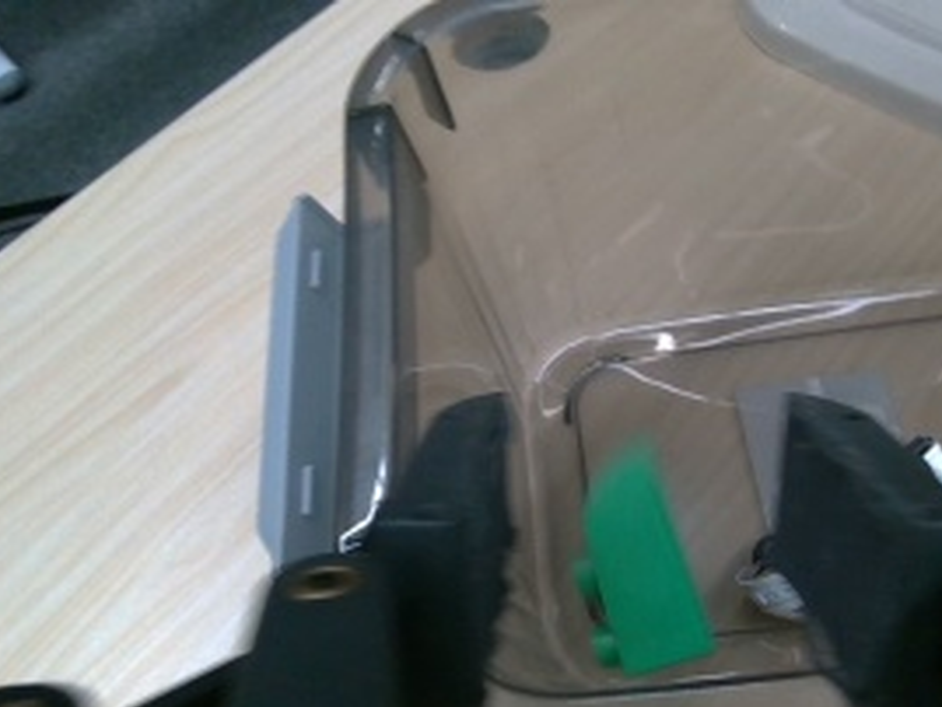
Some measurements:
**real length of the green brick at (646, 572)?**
6.4 centimetres

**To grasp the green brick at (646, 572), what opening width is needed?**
3.3 centimetres

